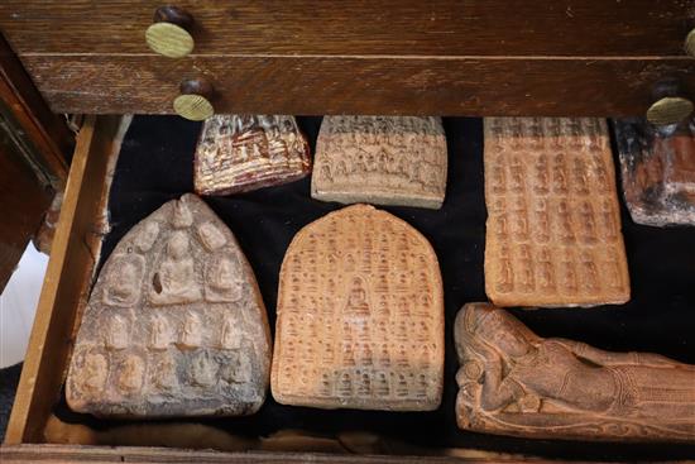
How far is the clay tablet with grid of buddha figures located at (172, 324) from where the picture was taken? Give it in m. Round it. Number only.
0.82
How far is the clay tablet with grid of buddha figures located at (172, 324) away from the vertical wooden strip located at (63, 281)? Give it in m. Round it. Number only.
0.09
What distance separates the vertical wooden strip from the camera? Give it in m. Round it. Number only.
0.84
What is the distance between the camera and the surface at (319, 202)? Give it in m. Round it. Number only.
0.89
Need depth of the surface at (602, 254) from the camera. Give it in m. Round it. Number only.
0.83
How far away from the viewer does the surface at (132, 122) sit? Give it in m. Round it. Number only.
0.94
